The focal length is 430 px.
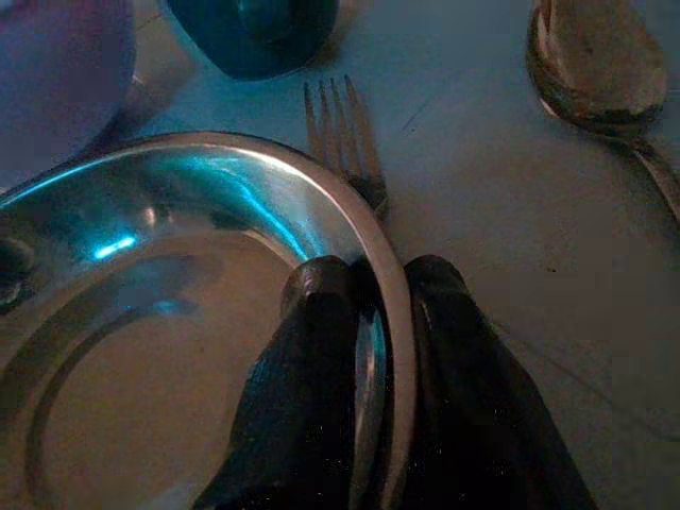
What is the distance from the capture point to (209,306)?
129 mm

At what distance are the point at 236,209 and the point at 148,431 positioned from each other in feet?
0.217

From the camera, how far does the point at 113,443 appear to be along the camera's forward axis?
0.111 metres

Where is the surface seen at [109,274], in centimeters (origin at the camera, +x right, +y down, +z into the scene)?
(-7.6, 0.8, 14.2)

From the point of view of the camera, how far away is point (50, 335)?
0.439 ft

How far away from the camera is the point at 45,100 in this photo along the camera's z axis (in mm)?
129

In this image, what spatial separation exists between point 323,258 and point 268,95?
9.8cm

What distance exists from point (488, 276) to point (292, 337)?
63 millimetres

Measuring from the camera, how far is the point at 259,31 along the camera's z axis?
13.4cm

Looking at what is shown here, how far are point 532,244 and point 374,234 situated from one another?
0.156 feet

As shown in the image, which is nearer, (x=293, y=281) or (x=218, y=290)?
(x=293, y=281)

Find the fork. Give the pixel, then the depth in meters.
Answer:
(342, 134), 0.146 meters

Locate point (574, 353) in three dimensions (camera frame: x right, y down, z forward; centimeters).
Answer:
(5.4, 2.3, 9.8)

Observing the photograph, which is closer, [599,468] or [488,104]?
[599,468]

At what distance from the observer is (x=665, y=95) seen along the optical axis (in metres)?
0.120

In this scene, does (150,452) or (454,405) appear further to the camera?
(150,452)

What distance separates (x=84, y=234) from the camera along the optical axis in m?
0.140

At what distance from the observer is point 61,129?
0.133 meters
